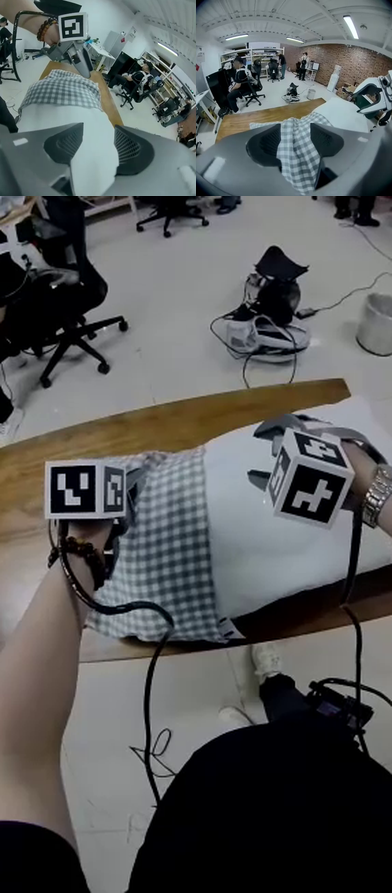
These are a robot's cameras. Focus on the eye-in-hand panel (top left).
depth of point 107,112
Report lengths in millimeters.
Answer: 480
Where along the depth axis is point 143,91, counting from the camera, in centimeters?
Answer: 133.9
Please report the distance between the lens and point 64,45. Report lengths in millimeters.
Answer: 126
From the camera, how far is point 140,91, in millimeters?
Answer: 1321
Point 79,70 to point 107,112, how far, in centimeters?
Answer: 37.2
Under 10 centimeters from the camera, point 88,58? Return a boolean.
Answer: false
